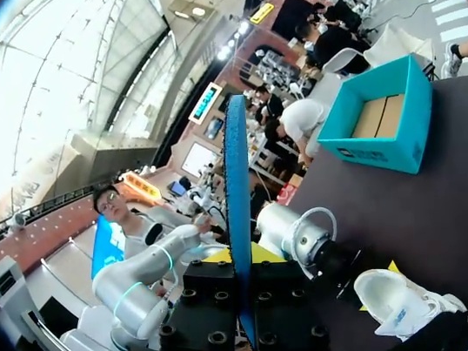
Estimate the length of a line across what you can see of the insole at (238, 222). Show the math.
Physical size ≈ 1.0 cm
Opposite edges: (227, 223), (250, 222)
Apparent size = sqrt((250 - 227)^2 + (223 - 222)^2) = 23 px
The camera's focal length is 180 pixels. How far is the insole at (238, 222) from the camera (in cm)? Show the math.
Distance from the camera = focal length * physical size / apparent size = 180 * 1.0 / 23 = 7.8 cm
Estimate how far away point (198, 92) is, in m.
7.13
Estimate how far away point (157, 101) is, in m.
6.06
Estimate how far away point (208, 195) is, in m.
2.89
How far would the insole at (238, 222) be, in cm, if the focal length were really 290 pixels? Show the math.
Distance from the camera = focal length * physical size / apparent size = 290 * 1.0 / 23 = 12.6 cm
